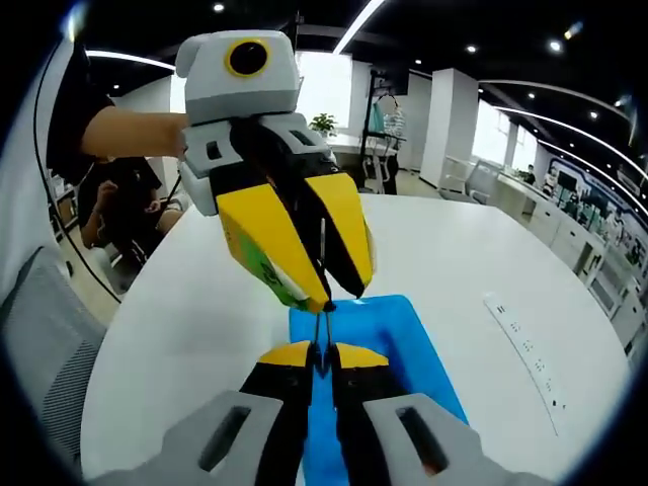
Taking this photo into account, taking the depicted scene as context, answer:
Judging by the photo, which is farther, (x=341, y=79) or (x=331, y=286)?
(x=341, y=79)

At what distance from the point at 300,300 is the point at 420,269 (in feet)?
1.05

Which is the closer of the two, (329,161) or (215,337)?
(329,161)

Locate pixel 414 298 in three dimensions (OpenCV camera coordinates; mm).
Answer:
(126, 72, 277)

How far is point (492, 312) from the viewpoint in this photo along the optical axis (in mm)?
247

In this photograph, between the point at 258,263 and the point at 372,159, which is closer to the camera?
the point at 258,263

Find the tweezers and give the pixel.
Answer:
(329,330)

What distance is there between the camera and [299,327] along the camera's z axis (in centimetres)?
18.6

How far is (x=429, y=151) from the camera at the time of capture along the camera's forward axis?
3.52 m

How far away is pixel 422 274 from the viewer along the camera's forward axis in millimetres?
320

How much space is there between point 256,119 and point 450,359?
0.29m

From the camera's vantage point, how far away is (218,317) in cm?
22.5

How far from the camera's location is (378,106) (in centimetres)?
139.7

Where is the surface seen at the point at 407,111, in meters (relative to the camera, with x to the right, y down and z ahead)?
(1.701, -2.803, 3.553)

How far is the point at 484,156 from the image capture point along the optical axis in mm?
3540

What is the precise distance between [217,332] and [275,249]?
0.675 ft

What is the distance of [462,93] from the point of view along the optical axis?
2.53m

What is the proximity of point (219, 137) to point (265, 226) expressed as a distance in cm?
7.3
